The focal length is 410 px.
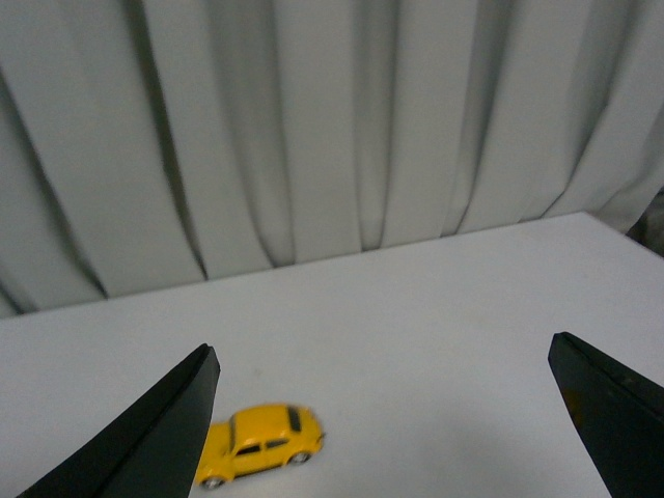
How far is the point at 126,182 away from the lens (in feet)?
1.42

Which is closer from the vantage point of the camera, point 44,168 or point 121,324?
point 44,168

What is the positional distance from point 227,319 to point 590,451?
1.494 feet

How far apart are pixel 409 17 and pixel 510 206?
32.9 cm

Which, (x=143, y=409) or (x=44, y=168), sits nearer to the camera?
(x=143, y=409)

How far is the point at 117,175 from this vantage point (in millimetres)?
428

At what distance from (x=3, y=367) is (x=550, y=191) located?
0.76 metres

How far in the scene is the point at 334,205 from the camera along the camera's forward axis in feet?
1.73

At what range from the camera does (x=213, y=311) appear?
0.51m

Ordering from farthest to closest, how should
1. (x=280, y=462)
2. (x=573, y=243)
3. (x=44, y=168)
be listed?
1. (x=573, y=243)
2. (x=44, y=168)
3. (x=280, y=462)

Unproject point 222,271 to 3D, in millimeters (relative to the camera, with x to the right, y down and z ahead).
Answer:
(-148, 23, 555)

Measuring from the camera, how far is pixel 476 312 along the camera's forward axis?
49.7 centimetres

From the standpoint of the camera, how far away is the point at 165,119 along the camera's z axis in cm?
41.9

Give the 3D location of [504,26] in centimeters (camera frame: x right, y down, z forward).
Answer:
(19.3, -25.5, 45.9)

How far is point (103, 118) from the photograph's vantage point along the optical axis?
39.0 centimetres

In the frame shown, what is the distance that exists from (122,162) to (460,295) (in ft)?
1.37

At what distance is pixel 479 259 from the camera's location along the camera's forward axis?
586 millimetres

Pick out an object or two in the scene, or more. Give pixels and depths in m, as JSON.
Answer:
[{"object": "beetle toy", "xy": [260, 445], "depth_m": 0.325}]
